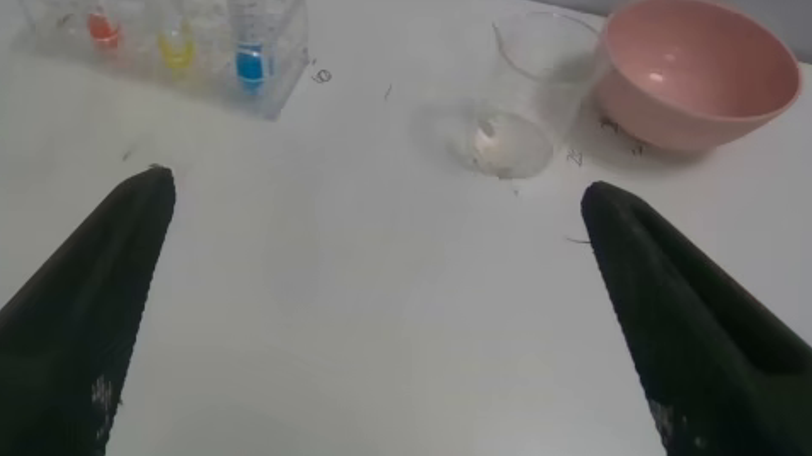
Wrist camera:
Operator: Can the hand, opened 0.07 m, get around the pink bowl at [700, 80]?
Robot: No
